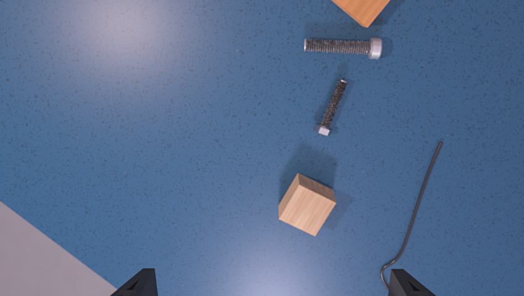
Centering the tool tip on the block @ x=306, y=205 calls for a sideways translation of 0.04 m right.
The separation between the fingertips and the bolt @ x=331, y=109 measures 0.27 m.
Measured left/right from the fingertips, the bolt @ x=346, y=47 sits 0.07 m right.
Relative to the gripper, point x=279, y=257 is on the right.
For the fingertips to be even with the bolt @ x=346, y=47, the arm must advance 0.26 m.
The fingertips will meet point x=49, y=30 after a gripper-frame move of 0.21 m left, 0.07 m up and 0.28 m forward.
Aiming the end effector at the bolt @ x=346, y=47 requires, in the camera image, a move up.
